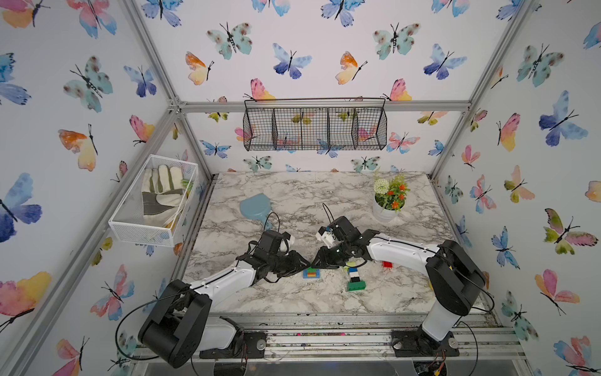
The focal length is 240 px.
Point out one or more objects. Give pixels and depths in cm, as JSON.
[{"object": "green long lego brick", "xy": [352, 285], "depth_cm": 85.8}, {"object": "work glove white grey", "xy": [162, 189], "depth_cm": 78.5}]
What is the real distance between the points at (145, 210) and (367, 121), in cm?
86.6
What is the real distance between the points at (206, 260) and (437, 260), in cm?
82.4
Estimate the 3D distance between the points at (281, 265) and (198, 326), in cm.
33.7
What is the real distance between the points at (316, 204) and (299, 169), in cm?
24.3
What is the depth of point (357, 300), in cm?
84.8
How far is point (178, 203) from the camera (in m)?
0.751
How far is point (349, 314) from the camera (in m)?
0.832
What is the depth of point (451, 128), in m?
1.047
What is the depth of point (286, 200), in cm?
113.6
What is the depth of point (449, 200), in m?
1.142
